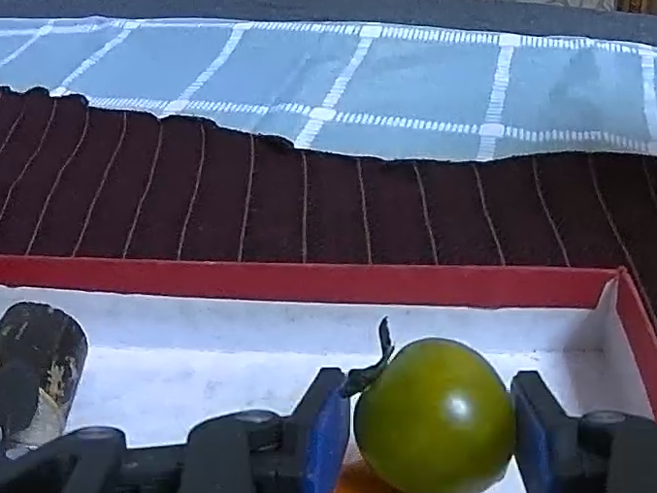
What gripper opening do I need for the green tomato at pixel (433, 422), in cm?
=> around 2.9 centimetres
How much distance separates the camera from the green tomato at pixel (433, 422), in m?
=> around 0.121 metres
